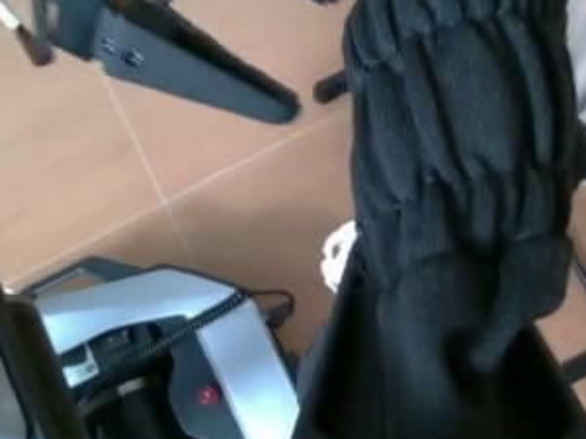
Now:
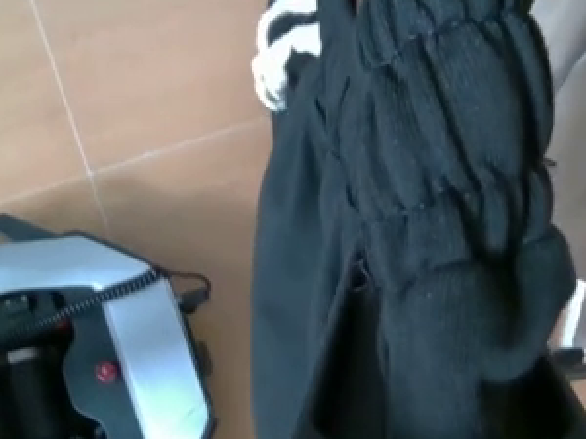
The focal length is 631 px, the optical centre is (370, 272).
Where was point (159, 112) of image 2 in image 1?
[221, 132]
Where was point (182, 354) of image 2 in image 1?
[275, 368]
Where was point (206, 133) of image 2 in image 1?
[268, 146]
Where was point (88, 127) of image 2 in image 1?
[158, 157]
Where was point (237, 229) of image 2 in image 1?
[311, 235]
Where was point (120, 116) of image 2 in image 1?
[185, 141]
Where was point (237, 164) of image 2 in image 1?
[302, 172]
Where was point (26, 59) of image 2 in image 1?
[92, 101]
